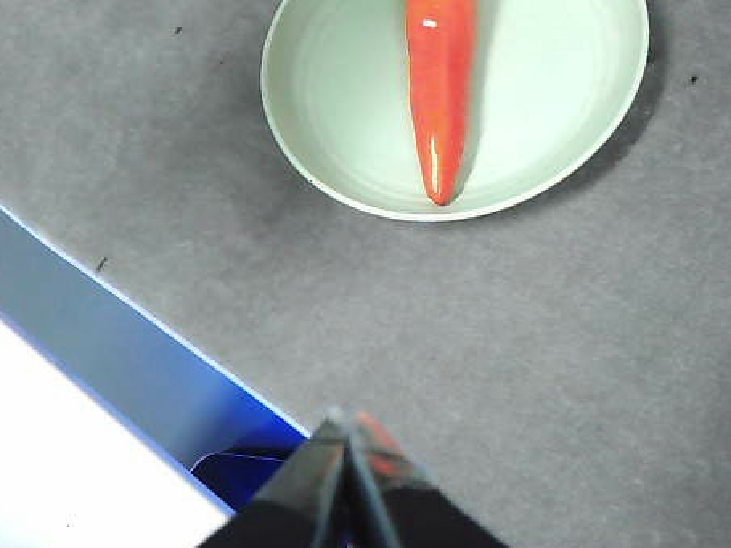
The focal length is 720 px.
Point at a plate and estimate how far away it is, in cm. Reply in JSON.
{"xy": [563, 45], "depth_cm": 38.2}
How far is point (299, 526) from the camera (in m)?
0.089
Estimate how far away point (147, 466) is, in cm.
37.0
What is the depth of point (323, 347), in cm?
36.5
